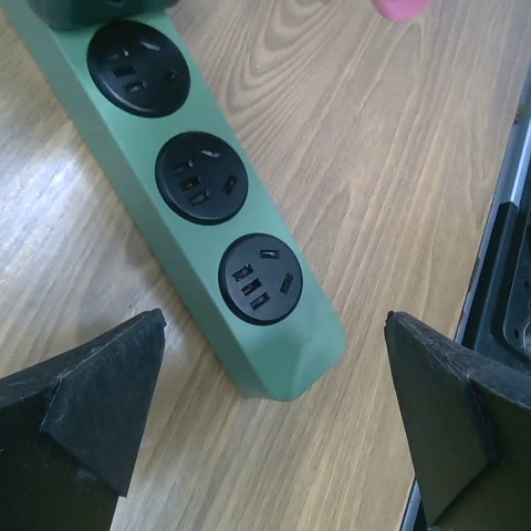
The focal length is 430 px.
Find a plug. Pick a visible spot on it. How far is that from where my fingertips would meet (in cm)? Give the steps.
Where the fingertips would meet: pixel (274, 319), depth ≈ 14.9 cm
Plug: pixel (201, 174), depth ≈ 16.2 cm
Forward = object depth - fingertip depth = 16.2 - 14.9 = 1.3 cm
Right of the fingertips ≈ -2.8 cm
Down from the fingertips ≈ -5.3 cm
Straight-line distance = √(forward² + right² + down²) = √(1.3² + (-2.8)² + (-5.3)²) = 6.1 cm
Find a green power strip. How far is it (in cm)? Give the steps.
Location: (274, 358)
Edges: (129, 210), (238, 143)
Size in the image = √((238 - 129)² + (210 - 143)²) = 128 px
Real size ≈ 5.1 cm
Depth = focal length × real size / size in the image = 430 × 5.1 / 128 = 17.1 cm
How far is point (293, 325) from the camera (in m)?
0.175
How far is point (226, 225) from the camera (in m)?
0.166
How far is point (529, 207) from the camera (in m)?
0.327
